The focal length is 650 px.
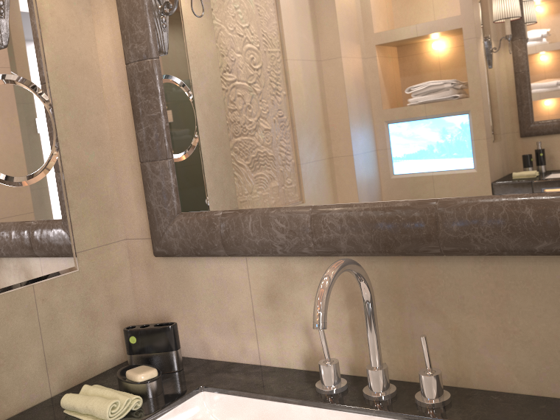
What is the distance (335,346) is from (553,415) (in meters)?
0.42

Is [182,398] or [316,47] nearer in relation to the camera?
[316,47]

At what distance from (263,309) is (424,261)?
1.26ft

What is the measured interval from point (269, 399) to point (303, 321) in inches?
6.8

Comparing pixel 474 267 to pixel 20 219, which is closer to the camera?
pixel 474 267

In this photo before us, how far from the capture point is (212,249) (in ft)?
4.57

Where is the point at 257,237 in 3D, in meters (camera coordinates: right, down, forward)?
(-0.05, 0.06, 1.32)

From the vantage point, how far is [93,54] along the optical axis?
1521 millimetres

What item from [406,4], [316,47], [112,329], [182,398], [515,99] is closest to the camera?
[515,99]

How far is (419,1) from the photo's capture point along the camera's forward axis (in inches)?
42.5

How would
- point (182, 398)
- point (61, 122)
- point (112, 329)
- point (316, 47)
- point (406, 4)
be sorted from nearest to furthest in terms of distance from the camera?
1. point (406, 4)
2. point (316, 47)
3. point (182, 398)
4. point (61, 122)
5. point (112, 329)

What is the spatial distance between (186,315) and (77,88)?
0.58 meters

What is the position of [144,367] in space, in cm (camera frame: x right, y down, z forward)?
(-28, 32, 136)

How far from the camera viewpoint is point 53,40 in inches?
56.2

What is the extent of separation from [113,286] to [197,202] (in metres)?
0.32

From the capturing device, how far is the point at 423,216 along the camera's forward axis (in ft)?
3.67

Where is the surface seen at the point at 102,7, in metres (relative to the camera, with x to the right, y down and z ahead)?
(-0.41, -0.47, 1.50)

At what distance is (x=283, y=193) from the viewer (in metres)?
1.29

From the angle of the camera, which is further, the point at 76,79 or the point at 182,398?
the point at 76,79

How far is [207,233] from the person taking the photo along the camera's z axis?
1.39 m

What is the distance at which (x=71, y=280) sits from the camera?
1.45 metres

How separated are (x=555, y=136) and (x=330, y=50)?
0.42 meters

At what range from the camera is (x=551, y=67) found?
38.9 inches
